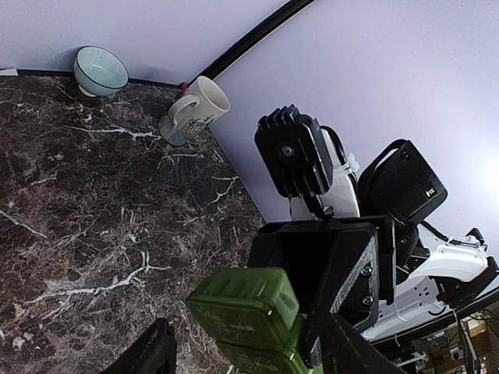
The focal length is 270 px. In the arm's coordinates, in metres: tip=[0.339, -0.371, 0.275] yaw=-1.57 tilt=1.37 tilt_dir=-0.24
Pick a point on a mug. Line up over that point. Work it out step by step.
Mug: at (203, 103)
Where the gripper would land: (249, 329)
Gap right in the image ~ 0.025 m (as if seen from straight overhead; perspective puts the point's pixel left of the landing spot)
Gap up in the image ~ 0.426 m
Image right, in the arm's axes = (cos(yaw), sin(yaw)) = (cos(-1.57), sin(-1.57)) = (0.001, -1.000)
Image up, in the arm's axes = (-sin(yaw), cos(yaw)) = (1.000, 0.001)
Move = gap right * image right + gap up * image up = 0.025 * (0.001, -1.000) + 0.426 * (1.000, 0.001) = (0.426, -0.025) m
Goal = tip + move = (0.339, -0.371) + (0.426, -0.025) = (0.765, -0.396) m
Distance to move = sqrt(0.426**2 + (-0.025)**2) = 0.427 m
Already lined up (within 0.02 m)? 0.427 >= 0.02, so no
